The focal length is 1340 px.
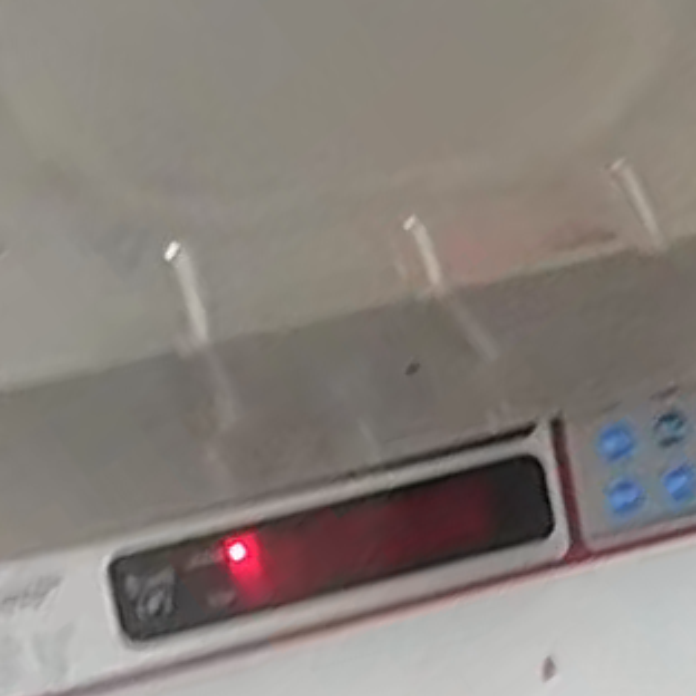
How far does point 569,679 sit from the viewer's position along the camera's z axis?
0.441 meters

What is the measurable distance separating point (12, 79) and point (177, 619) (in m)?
0.177

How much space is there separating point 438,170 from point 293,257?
0.188 feet

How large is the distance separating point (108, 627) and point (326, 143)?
16.2cm

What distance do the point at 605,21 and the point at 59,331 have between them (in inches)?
8.43

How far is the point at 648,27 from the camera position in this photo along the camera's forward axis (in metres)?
0.455

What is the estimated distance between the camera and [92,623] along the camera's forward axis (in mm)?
407

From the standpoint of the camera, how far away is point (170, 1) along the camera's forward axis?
0.452m

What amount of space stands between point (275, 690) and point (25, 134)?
190 mm

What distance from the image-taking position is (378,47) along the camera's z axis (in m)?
0.451

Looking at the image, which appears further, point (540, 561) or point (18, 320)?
point (540, 561)

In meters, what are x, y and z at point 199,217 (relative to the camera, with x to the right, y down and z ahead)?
(-0.045, -0.040, 0.408)

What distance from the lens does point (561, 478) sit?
1.395ft

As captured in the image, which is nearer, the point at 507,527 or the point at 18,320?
the point at 18,320

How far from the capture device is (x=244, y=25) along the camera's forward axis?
45.2cm

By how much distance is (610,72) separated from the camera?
0.445 m

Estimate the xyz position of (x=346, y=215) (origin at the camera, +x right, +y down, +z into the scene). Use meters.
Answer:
(0.000, -0.041, 0.411)

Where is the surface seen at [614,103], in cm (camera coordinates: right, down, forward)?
(8.8, -8.1, 43.8)

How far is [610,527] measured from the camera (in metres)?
0.433
